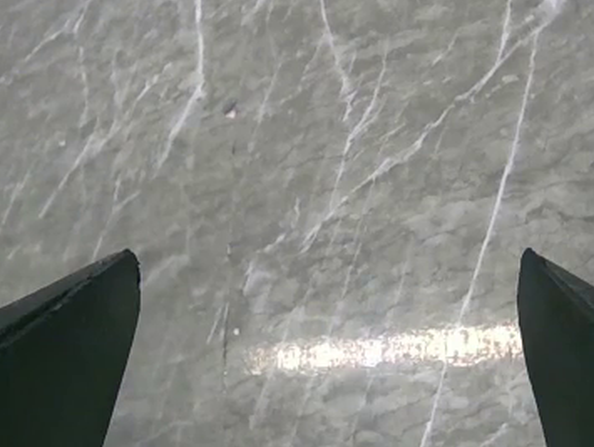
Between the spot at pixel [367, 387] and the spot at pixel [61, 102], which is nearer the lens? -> the spot at pixel [367, 387]
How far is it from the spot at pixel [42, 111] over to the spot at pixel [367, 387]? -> ~399 mm
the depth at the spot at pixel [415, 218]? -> ~385 mm
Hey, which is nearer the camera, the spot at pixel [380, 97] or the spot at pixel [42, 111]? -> the spot at pixel [380, 97]
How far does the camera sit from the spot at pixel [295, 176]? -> ~438 mm
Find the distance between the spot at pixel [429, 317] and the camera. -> ~365 mm
